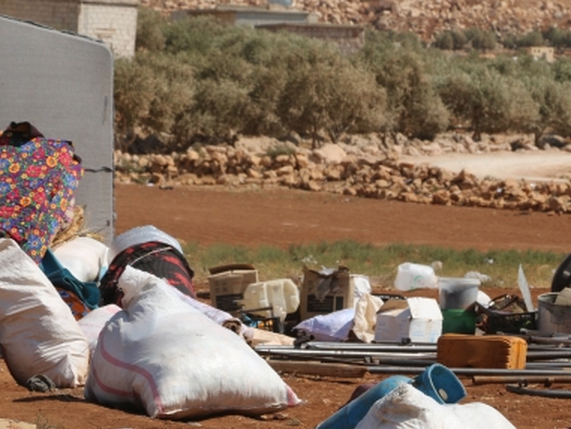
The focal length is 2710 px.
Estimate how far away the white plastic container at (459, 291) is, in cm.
1976.6
